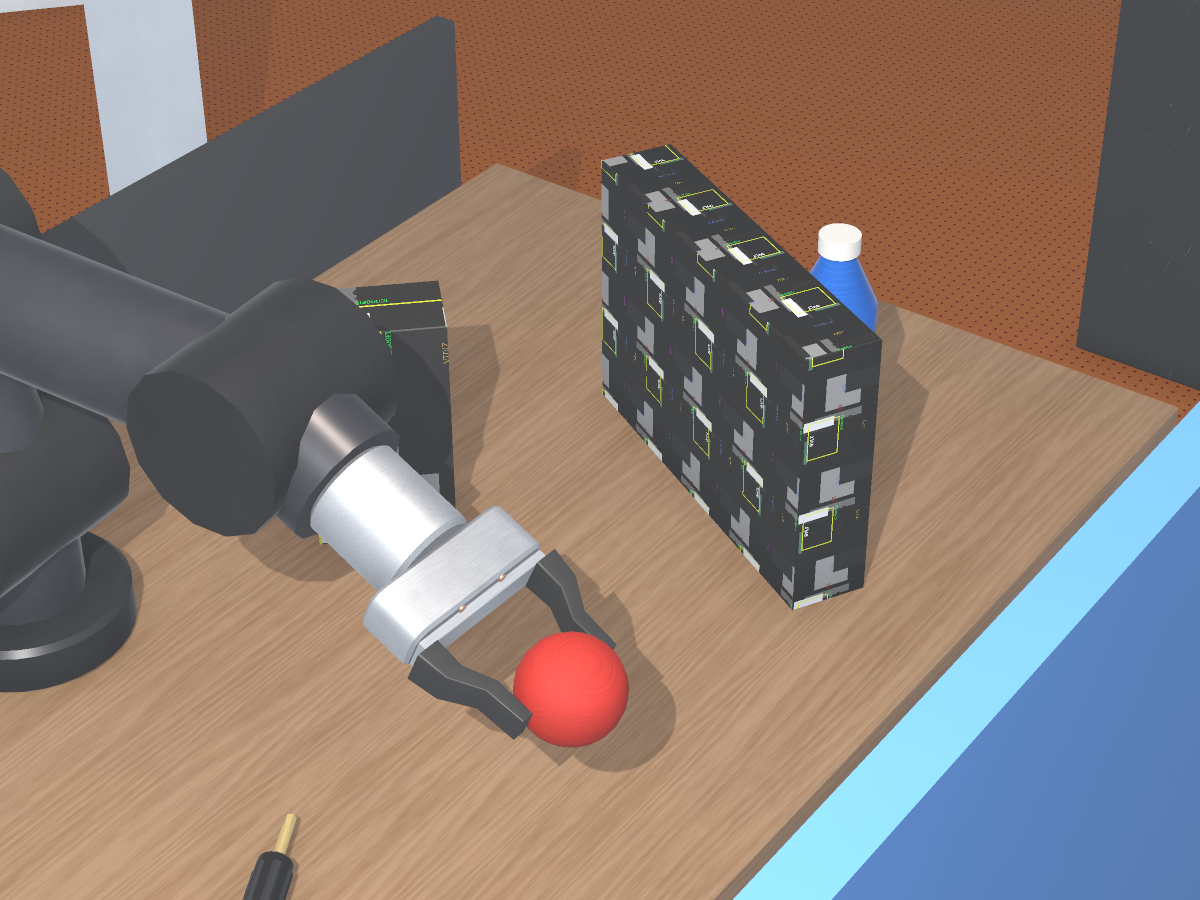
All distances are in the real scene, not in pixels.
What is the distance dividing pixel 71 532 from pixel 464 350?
1.443ft

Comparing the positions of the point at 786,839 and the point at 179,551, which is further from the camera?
the point at 179,551

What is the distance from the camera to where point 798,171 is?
365.8cm

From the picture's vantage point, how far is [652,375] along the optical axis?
5.707 ft

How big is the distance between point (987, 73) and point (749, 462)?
8.007 feet

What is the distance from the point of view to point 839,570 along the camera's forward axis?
1625 mm

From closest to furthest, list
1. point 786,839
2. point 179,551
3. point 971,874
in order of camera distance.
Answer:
point 971,874 < point 786,839 < point 179,551

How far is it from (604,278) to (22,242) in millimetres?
485

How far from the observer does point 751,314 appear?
1.562m

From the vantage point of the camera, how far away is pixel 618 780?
1.491 metres

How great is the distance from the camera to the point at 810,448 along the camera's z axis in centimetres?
155.1

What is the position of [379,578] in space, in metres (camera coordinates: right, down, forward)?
(-0.124, 0.072, 1.356)

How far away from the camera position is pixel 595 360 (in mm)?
1877

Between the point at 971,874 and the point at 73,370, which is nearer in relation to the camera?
the point at 971,874

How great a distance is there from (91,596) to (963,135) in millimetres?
2418

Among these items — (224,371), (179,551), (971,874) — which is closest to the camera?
(971,874)

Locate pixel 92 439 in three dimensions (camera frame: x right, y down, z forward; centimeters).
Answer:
(-32.5, -0.7, 153.9)

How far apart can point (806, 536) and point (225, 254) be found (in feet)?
2.011

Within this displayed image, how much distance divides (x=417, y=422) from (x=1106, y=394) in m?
0.548

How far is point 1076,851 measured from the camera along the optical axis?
77.3cm

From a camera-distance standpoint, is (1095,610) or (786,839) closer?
(1095,610)

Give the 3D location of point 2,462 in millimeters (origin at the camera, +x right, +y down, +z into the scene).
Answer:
(-371, 8, 1494)

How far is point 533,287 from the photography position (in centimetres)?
196.6
